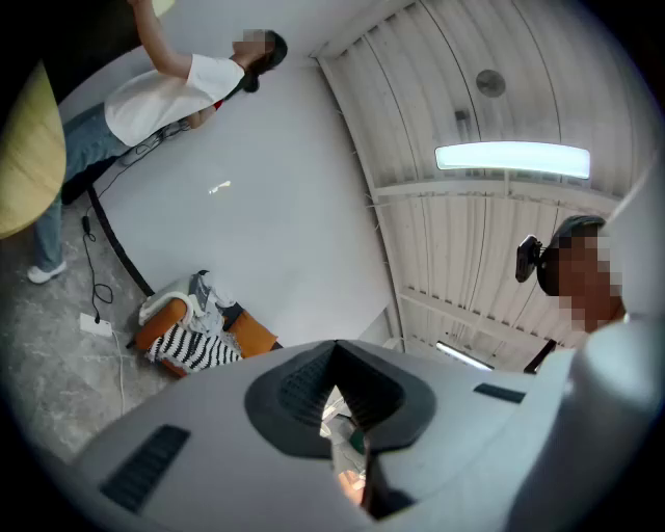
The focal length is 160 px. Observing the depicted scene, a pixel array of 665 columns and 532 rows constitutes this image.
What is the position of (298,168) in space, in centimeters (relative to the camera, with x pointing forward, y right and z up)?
(136.0, -31.4, 89.6)

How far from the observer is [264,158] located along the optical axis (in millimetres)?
1164

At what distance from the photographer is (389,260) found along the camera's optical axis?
2312mm

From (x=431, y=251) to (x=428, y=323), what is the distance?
5.221 feet

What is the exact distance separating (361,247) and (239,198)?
1.487 meters

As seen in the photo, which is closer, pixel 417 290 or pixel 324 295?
pixel 324 295

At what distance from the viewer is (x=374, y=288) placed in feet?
7.773

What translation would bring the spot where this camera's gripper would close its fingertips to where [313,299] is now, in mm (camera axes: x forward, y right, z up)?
(1640, -216, -372)

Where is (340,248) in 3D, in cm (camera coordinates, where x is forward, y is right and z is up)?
(183.6, 10.2, 16.0)

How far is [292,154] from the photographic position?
129.3 cm

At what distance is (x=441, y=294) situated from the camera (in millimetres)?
2116

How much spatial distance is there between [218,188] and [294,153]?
2.491ft

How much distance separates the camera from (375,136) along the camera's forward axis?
1469 mm

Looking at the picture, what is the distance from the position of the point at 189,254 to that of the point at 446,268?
9.064 ft

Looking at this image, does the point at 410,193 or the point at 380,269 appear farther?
the point at 380,269

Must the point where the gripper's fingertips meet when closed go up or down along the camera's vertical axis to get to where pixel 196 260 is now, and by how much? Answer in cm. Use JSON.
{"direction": "up", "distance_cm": 7.0}

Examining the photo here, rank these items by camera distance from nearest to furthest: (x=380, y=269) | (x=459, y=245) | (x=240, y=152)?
(x=240, y=152), (x=459, y=245), (x=380, y=269)

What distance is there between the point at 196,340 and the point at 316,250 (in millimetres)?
1282

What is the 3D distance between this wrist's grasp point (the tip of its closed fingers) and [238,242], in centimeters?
136.0

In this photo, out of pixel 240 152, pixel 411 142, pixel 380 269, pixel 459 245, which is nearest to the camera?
pixel 240 152

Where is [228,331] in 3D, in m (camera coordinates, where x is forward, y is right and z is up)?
(1.091, -0.846, -0.571)

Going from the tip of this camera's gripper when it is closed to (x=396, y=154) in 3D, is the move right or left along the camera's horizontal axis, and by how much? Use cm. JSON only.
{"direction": "right", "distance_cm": 69.9}

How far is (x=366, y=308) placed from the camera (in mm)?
2351

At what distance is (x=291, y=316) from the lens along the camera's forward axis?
1.622m

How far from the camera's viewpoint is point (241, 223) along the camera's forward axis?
3.884ft

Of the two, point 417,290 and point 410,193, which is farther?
point 417,290

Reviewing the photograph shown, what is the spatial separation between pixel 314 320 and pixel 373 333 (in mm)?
1689
